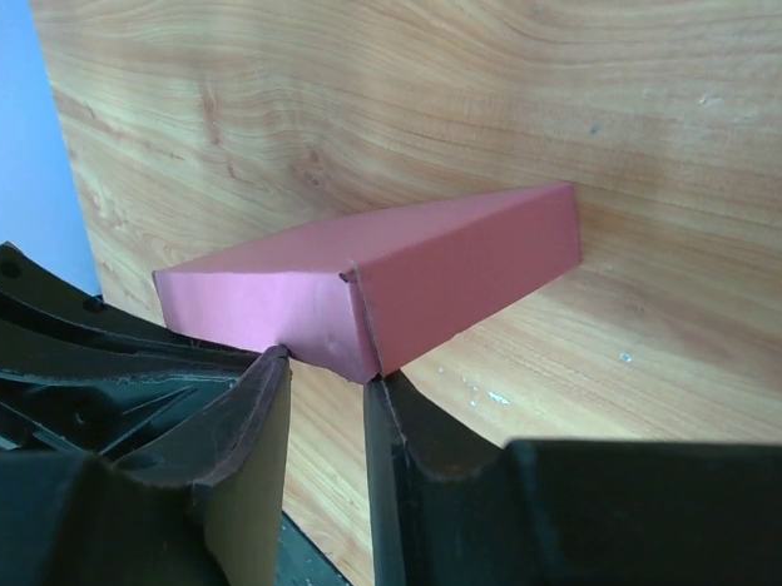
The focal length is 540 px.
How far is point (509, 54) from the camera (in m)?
0.150
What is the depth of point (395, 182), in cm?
20.2
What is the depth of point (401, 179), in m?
0.199
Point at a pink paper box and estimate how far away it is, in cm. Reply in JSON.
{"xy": [357, 288], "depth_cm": 11.2}
